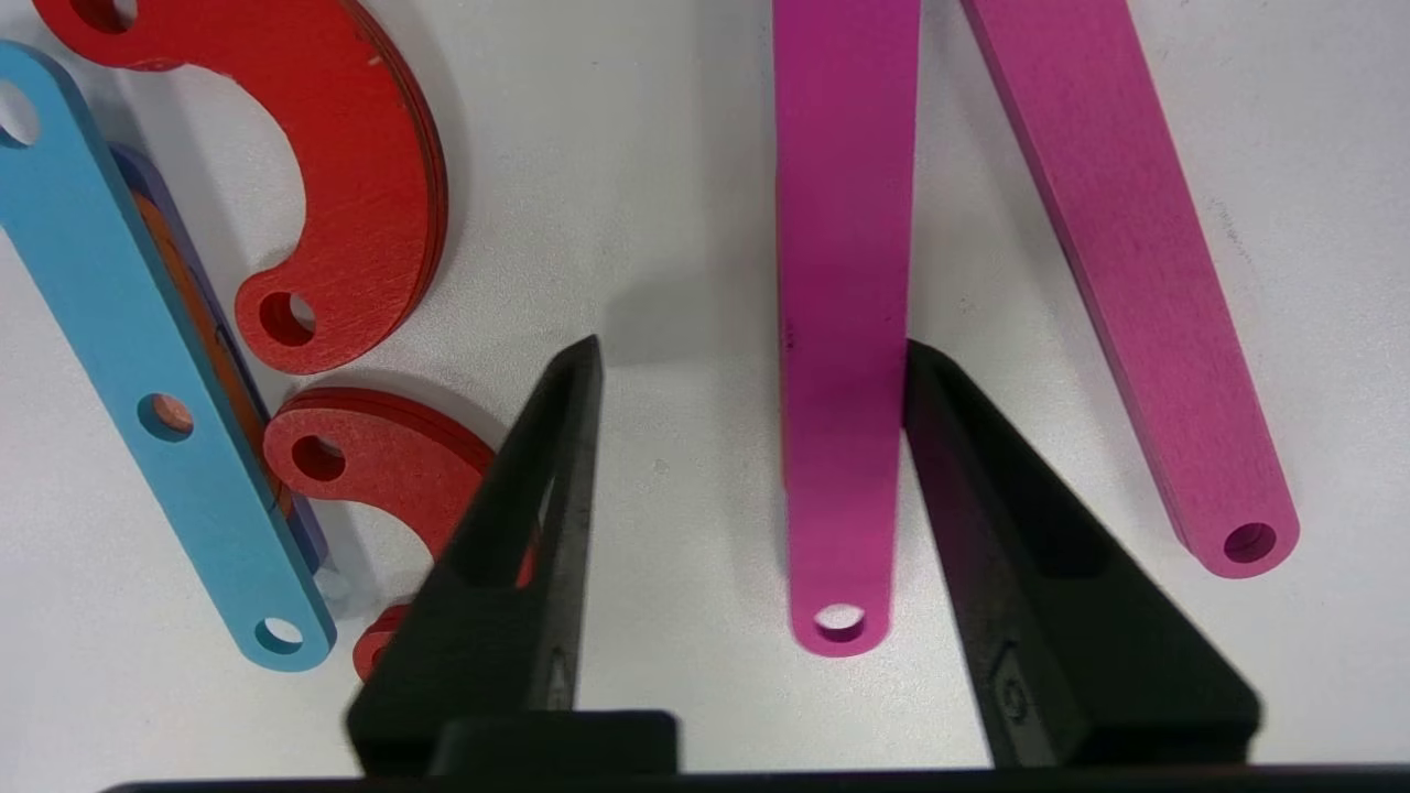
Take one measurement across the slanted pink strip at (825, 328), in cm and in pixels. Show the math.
Real size ≈ 1.9 cm
Endpoints: (779, 328), (907, 328)
Size in pixels = 907 − 779 = 128 px
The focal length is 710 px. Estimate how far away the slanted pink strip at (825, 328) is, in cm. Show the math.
Distance from the camera = focal length × real size / size in pixels = 710 × 1.9 / 128 = 10.5 cm
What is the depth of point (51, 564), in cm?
15.5
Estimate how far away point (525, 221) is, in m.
0.121
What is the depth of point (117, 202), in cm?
11.0
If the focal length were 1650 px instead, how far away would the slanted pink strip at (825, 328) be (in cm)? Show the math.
Distance from the camera = focal length × real size / size in pixels = 1650 × 1.9 / 128 = 24.5 cm
